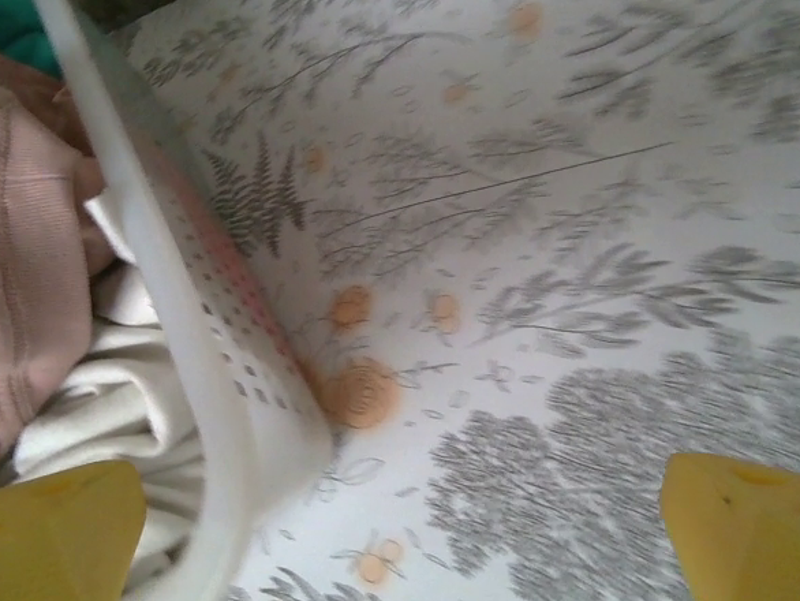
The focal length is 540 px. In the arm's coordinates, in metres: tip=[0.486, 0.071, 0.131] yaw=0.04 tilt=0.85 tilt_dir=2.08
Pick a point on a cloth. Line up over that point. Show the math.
Cloth: pixel (23, 305)
Where the gripper would land: (546, 459)
Offset right in the image ≈ -0.110 m
Offset up in the image ≈ 0.043 m
Image right, in the arm's axes = (cos(yaw), sin(yaw)) = (cos(0.04), sin(0.04)) = (0.999, 0.040)
Image up, in the arm's axes = (-sin(yaw), cos(yaw)) = (-0.040, 0.999)
Move = offset right · image right + offset up · image up = -0.110 · (0.999, 0.040) + 0.043 · (-0.040, 0.999) = (-0.112, 0.039) m
Goal = tip + move = (0.486, 0.071) + (-0.112, 0.039) = (0.374, 0.110) m
Distance to move = √((-0.112)² + 0.039²) = 0.119 m
Lined up before the move (within 0.02 m)? 0.119 ≥ 0.02, so no
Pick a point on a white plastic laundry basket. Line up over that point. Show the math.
White plastic laundry basket: pixel (238, 333)
Where the gripper would land: (546, 459)
Offset right in the image ≈ -0.087 m
Offset up in the image ≈ 0.043 m
Image right, in the arm's axes = (cos(yaw), sin(yaw)) = (cos(0.04), sin(0.04)) = (0.999, 0.040)
Image up, in the arm's axes = (-sin(yaw), cos(yaw)) = (-0.040, 0.999)
Move = offset right · image right + offset up · image up = -0.087 · (0.999, 0.040) + 0.043 · (-0.040, 0.999) = (-0.089, 0.039) m
Goal = tip + move = (0.486, 0.071) + (-0.089, 0.039) = (0.397, 0.110) m
Distance to move = √((-0.089)² + 0.039²) = 0.097 m
Lined up before the move (within 0.02 m)? 0.097 ≥ 0.02, so no
